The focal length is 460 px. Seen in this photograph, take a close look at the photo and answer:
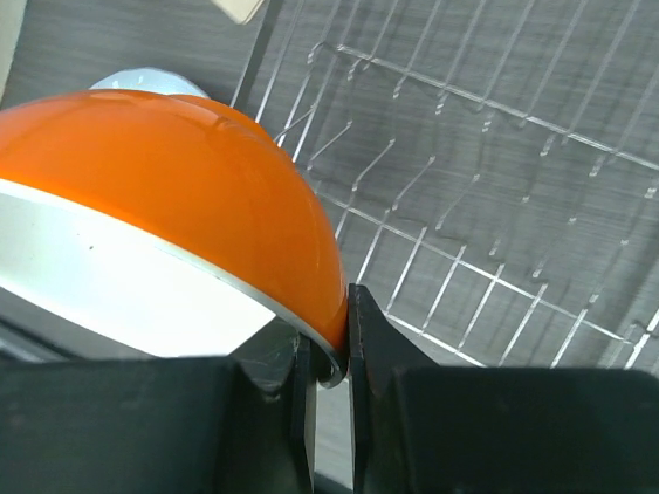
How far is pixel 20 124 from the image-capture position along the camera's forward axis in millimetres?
87

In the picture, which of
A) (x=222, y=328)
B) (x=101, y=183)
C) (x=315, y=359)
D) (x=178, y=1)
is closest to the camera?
(x=101, y=183)

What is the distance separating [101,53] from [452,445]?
1.723 feet

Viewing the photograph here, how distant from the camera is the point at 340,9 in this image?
36.5cm

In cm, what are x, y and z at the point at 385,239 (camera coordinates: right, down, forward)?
(4.6, -0.6, 37.0)

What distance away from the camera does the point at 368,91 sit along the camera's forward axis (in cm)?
36.3

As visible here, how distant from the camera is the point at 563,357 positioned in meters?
0.33

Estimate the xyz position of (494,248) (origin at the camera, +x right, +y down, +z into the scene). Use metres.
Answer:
(0.124, 0.001, 0.341)

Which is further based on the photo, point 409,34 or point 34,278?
point 409,34

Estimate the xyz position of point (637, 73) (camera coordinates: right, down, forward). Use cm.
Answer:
(20.8, -11.8, 29.7)

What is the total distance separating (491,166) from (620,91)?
9.8 cm

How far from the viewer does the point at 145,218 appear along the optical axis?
7.7 cm

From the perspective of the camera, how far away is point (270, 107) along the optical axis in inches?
15.52

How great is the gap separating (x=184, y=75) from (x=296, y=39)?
116 mm

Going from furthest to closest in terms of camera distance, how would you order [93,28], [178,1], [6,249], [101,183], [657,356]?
[93,28]
[178,1]
[657,356]
[6,249]
[101,183]

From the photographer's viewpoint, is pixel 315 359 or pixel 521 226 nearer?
pixel 315 359

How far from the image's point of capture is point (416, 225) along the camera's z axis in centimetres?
36.0

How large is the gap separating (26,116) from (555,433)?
103mm

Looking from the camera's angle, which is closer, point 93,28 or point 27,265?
point 27,265

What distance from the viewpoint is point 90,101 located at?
3.84 inches

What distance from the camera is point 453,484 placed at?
0.03 meters

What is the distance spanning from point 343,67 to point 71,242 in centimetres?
27.6

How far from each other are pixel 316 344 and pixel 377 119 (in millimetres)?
294
